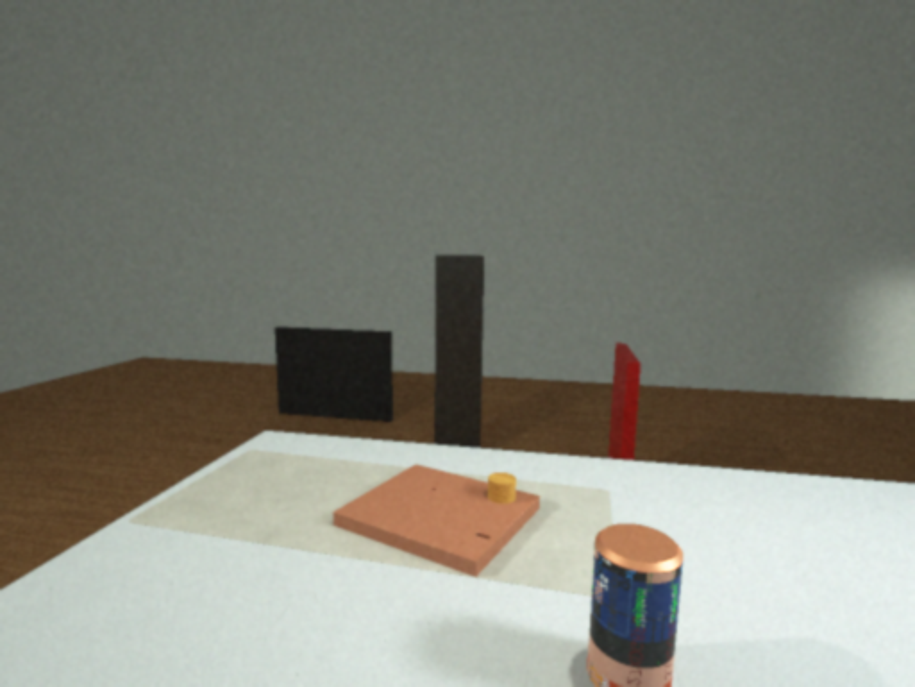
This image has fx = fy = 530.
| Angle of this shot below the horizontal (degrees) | 10° |
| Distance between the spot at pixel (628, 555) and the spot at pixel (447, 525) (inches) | 11.2 inches |
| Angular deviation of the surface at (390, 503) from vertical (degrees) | 90° |
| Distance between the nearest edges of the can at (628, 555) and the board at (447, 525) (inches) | 5.8 inches |
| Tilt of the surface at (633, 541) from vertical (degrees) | 90° |
